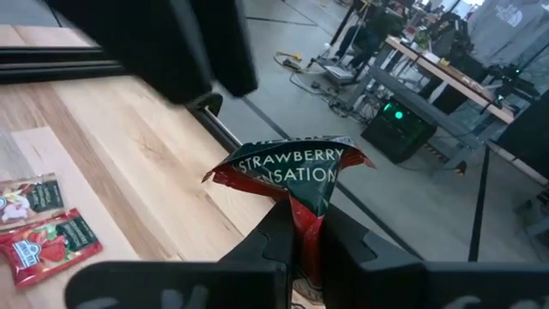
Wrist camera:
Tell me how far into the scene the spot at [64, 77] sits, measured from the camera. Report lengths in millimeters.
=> 477 millimeters
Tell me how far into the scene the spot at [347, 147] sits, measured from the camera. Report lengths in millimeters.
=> 90 millimeters
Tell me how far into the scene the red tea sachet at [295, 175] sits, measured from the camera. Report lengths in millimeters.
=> 86 millimeters
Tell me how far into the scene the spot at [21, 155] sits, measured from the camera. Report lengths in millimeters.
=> 354 millimeters
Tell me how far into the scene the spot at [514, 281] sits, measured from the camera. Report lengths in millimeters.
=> 36 millimeters
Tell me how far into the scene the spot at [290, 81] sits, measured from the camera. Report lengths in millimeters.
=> 2986 millimeters
